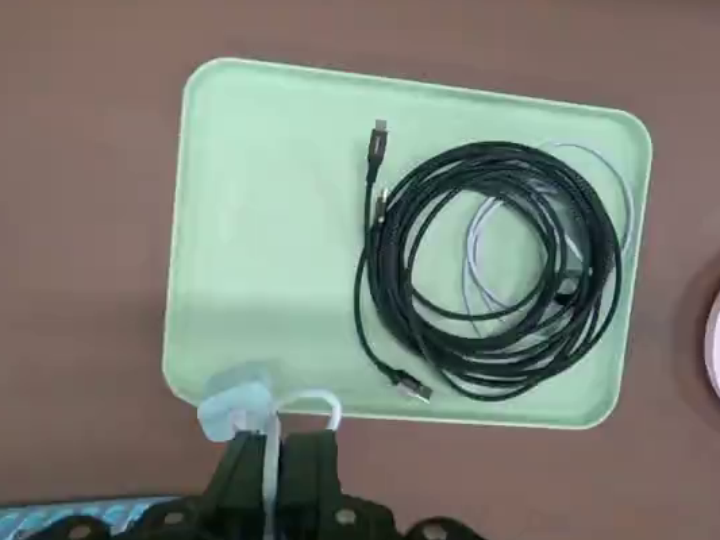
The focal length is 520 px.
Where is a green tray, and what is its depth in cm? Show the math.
Location: (270, 184)
Endpoints: (173, 227), (635, 267)
Span in pixels = √((635 - 173)² + (267 - 227)²) = 464 px
True span ≈ 37.9 cm
Distance from the camera = focal length · true span / span in pixels = 520 · 37.9 / 464 = 42.5 cm
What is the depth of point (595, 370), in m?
0.443
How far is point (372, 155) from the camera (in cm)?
37.4
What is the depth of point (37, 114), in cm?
38.5
